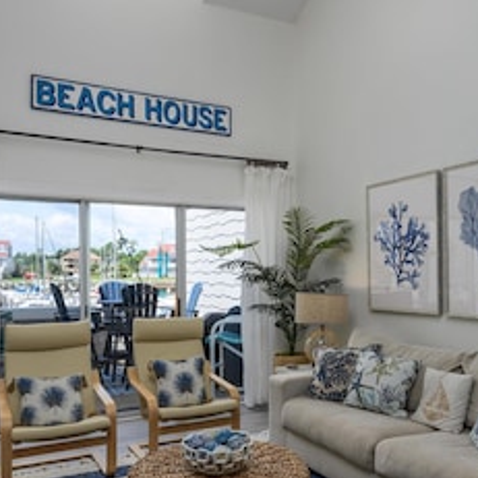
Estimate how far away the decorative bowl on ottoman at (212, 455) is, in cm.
251.6
